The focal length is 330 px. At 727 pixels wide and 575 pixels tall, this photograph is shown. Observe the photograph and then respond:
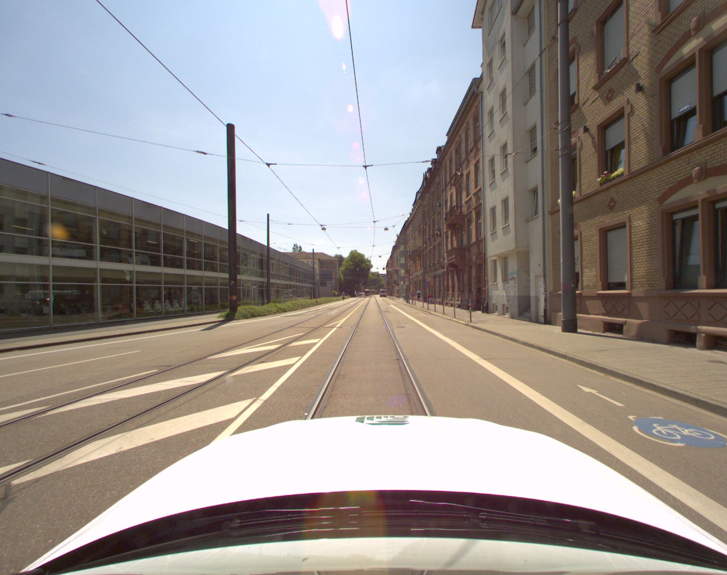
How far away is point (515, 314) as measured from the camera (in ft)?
54.5

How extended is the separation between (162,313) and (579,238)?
2758cm

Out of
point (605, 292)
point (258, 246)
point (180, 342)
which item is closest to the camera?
point (605, 292)

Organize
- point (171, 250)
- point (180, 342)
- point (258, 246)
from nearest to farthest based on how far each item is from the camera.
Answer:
1. point (180, 342)
2. point (171, 250)
3. point (258, 246)

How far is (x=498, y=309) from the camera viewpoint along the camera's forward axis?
18.9 metres

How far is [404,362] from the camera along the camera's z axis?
717 centimetres

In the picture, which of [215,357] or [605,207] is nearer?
[215,357]

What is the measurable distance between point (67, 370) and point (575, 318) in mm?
14695

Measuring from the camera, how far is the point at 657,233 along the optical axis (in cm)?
809

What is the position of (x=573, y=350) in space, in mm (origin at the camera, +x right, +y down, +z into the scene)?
(5041, 1487, 7589)

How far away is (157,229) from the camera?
75.2 ft

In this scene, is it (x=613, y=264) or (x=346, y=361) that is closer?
(x=346, y=361)

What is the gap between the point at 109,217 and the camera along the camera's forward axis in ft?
63.8

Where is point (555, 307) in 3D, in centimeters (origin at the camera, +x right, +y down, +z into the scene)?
(786, 80, 1301)

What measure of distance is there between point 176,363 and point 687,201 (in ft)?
40.3

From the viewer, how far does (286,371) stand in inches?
253

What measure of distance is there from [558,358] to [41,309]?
24515 mm

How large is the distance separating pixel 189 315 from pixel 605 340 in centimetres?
2394

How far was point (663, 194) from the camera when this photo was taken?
7.95 meters

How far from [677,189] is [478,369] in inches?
262

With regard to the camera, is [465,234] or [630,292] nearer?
[630,292]

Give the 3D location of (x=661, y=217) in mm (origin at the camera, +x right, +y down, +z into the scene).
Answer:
(7572, -1761, 7977)

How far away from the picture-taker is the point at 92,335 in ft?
45.7
